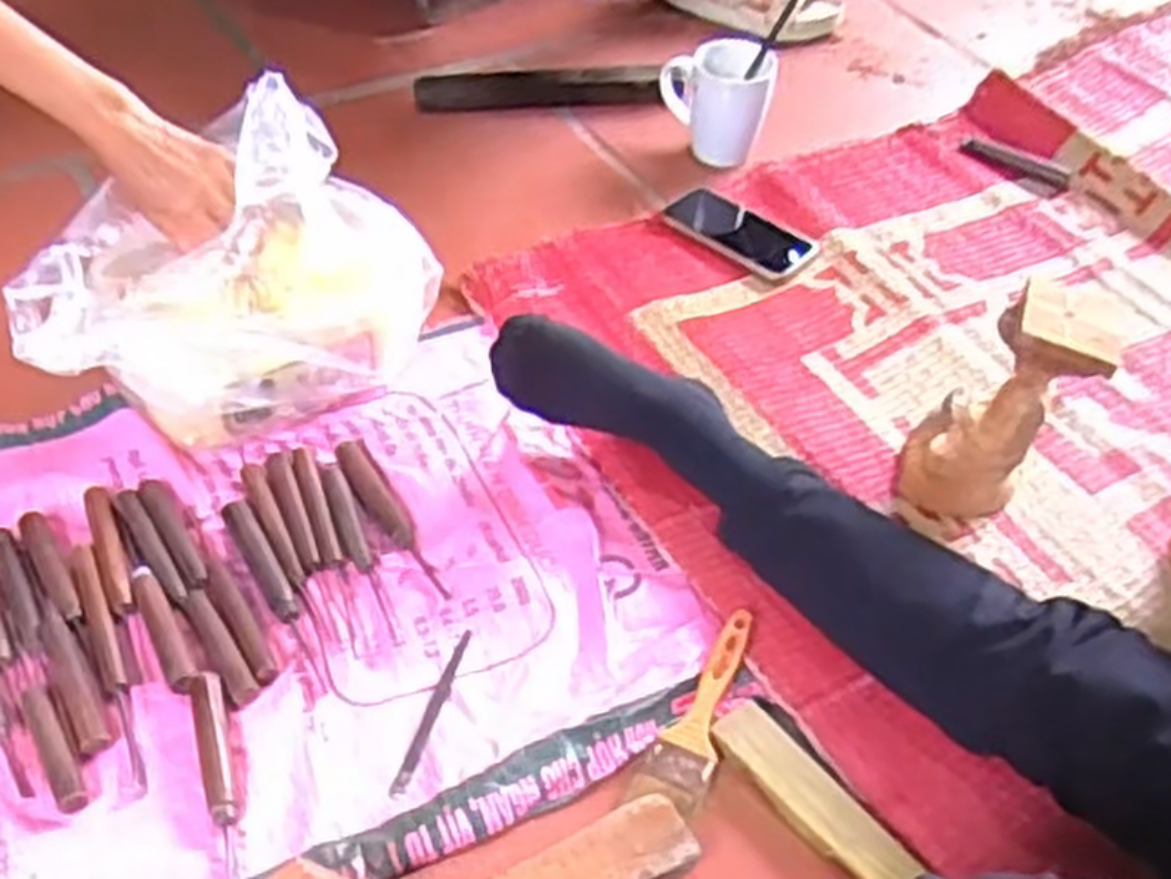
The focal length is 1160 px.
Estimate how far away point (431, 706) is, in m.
0.789
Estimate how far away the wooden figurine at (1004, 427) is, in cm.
87.3
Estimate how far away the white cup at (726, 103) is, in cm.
121.1
